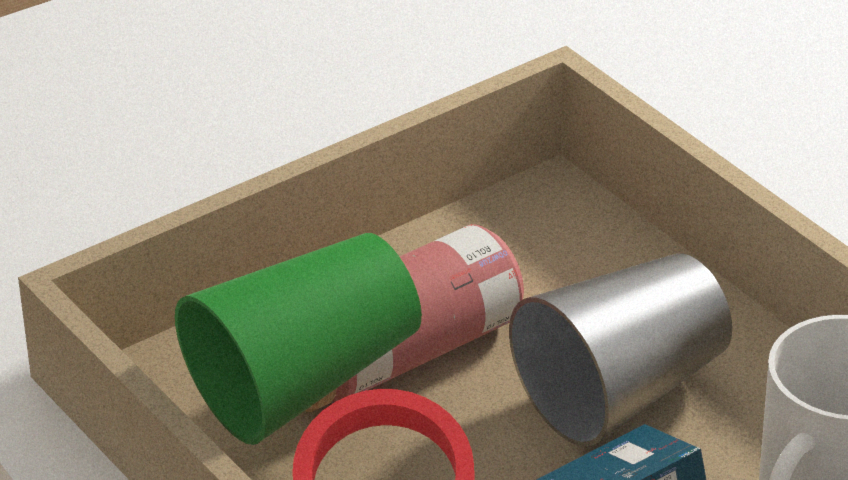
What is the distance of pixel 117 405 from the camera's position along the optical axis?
154.7 cm

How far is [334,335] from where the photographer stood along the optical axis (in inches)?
59.26

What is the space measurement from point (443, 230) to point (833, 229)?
245 mm

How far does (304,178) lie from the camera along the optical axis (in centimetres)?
168.3

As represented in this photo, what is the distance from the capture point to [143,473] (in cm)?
155.3

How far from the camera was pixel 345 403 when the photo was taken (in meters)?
1.47

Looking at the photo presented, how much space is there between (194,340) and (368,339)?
10.1 centimetres

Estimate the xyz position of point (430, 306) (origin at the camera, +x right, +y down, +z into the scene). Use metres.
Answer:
(0.004, 0.038, 1.609)

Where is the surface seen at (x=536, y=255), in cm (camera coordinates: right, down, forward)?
(7.0, 1.0, 173.0)

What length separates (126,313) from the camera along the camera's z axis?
165.0 centimetres

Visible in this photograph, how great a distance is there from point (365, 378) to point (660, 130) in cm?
25.7

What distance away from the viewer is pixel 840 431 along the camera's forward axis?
56.71 inches

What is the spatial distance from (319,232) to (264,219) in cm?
4.8

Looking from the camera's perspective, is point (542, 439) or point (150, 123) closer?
point (542, 439)

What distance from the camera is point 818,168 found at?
1804mm

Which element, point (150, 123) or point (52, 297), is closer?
point (52, 297)

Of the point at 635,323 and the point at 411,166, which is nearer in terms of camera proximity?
the point at 635,323
